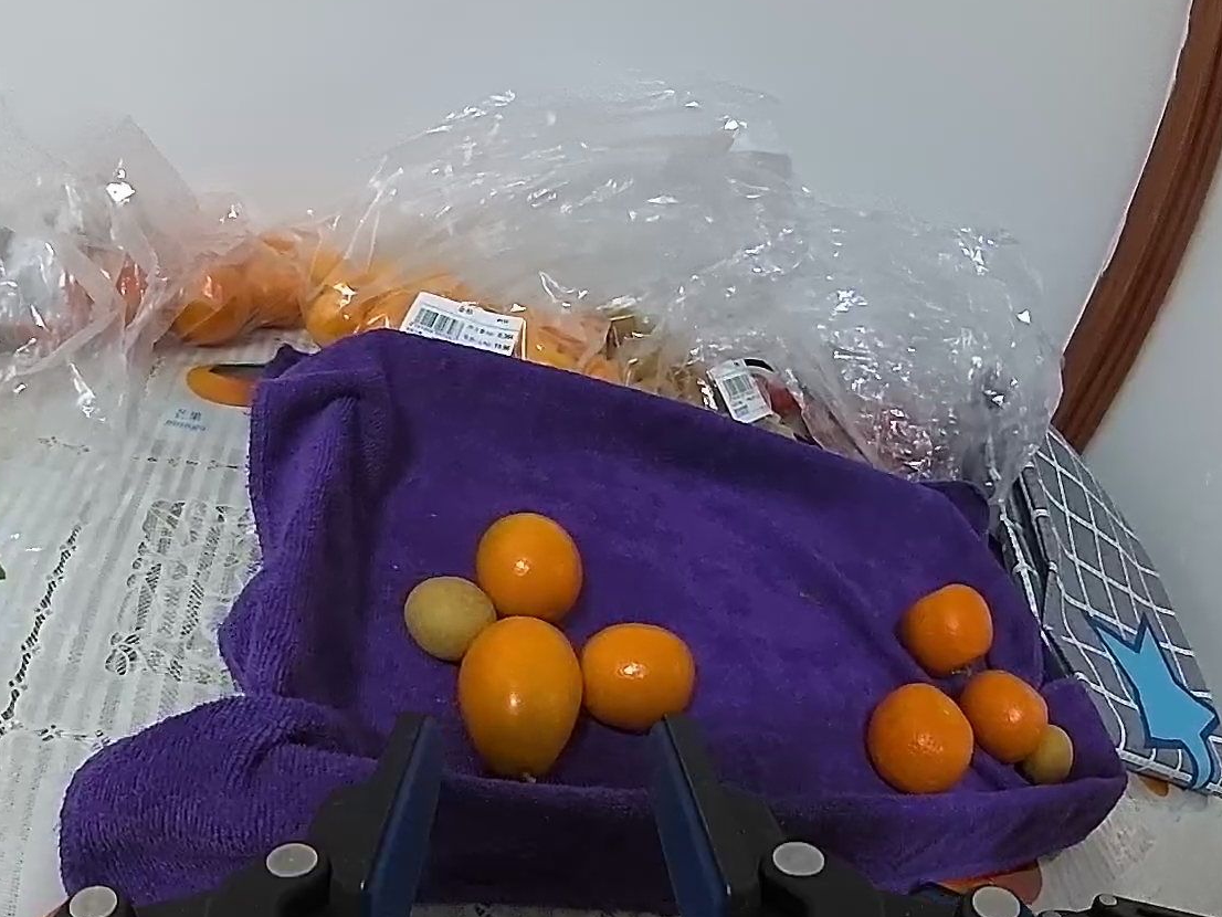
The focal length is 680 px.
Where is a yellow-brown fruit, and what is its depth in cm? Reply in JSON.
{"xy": [446, 614], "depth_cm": 18.3}
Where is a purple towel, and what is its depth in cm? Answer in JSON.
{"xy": [664, 498], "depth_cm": 30.1}
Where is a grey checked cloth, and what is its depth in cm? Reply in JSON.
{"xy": [1106, 609], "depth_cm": 35.1}
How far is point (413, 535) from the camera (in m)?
0.23
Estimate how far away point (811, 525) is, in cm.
32.3
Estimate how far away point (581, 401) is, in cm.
29.5
